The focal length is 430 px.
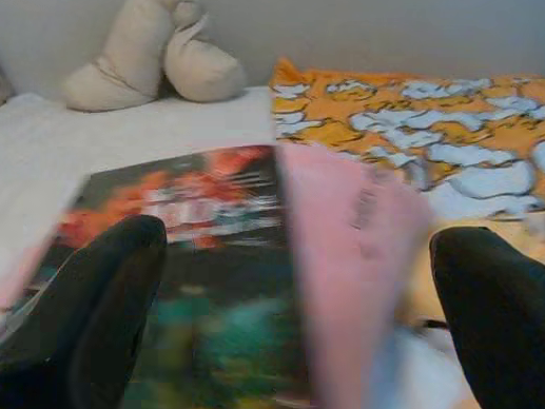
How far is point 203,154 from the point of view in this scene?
308 millimetres

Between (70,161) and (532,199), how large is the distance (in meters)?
0.704

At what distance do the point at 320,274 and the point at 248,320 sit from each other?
0.195 ft

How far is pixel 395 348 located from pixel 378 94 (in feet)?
2.718

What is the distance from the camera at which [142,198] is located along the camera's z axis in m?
0.275

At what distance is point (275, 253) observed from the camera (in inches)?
8.57

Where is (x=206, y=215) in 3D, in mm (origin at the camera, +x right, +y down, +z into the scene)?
(-39, 7, 251)

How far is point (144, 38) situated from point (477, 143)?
78.8 centimetres

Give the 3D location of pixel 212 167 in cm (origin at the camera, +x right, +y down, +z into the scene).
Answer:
(-4.1, -2.5, 29.4)

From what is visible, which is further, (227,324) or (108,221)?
(108,221)

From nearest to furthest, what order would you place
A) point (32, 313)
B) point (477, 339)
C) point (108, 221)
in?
point (32, 313) < point (477, 339) < point (108, 221)

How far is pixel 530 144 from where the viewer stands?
691 mm

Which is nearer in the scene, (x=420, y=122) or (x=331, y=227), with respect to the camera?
(x=331, y=227)

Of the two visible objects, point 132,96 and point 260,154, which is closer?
point 260,154

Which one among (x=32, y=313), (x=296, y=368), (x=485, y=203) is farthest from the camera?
(x=485, y=203)

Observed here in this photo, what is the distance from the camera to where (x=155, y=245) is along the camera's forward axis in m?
0.097

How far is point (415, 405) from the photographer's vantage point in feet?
0.919

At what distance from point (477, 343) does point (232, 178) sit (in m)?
0.210

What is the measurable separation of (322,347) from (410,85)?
1.054 m

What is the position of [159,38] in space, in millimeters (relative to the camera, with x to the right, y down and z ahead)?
(-279, -411, 1052)

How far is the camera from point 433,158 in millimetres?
661

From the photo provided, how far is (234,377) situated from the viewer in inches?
6.49

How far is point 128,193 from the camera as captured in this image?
11.14 inches
